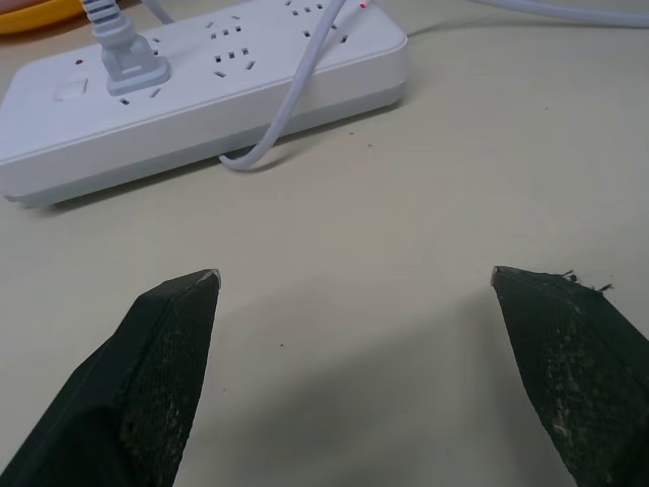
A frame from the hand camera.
Let me know whether the point at [564, 364] is farther from the camera than 30 millimetres. Answer: Yep.
Estimate the distance from the camera to the point at [194, 402]. Report lengths in mm. Answer: 82 millimetres from the camera.
Depth of the point at [369, 158] from the viewer? Report lengths in mm. Answer: Approximately 179 millimetres.
What's the length of the vector from the point at [279, 93] to the point at [564, 364]? Report lengths in mm. Answer: Close to 150 millimetres.
